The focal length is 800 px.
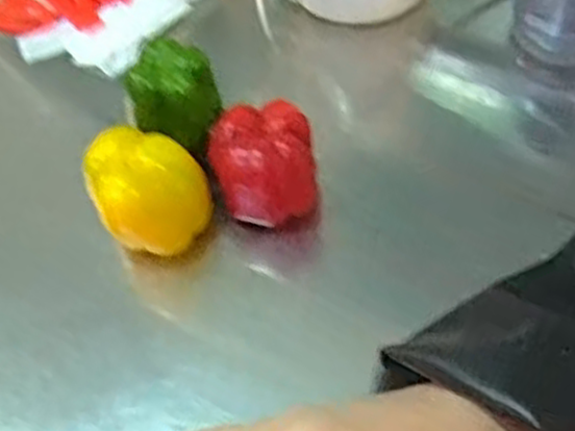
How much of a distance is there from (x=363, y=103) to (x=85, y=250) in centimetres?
39.5

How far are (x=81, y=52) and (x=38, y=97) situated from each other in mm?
62

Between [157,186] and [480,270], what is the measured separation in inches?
19.44

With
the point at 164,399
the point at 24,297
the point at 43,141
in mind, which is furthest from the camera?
the point at 43,141

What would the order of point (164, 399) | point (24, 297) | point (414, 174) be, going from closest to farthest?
point (164, 399), point (24, 297), point (414, 174)

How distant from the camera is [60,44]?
802mm

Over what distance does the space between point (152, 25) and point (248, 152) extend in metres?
0.254

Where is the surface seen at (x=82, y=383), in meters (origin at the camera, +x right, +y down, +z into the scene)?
(-0.145, 0.119, 0.575)

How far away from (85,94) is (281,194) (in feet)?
0.837

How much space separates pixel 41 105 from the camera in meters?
0.768

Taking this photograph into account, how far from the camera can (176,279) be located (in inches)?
25.02

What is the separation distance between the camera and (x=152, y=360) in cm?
57.8

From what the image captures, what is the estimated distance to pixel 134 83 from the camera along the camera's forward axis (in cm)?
62.2

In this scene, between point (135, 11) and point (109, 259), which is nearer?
point (109, 259)

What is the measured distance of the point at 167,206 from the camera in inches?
23.89

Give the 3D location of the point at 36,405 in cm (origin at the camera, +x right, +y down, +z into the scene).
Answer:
(-17.5, 13.3, 56.8)

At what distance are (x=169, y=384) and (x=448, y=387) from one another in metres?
0.345

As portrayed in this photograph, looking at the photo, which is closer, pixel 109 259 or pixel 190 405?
pixel 190 405

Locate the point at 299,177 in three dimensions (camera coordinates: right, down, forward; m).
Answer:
(0.009, -0.029, 0.613)

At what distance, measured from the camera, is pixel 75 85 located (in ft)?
2.532

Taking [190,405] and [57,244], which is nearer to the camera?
[190,405]

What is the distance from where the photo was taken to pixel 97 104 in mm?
751

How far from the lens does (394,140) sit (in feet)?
3.151
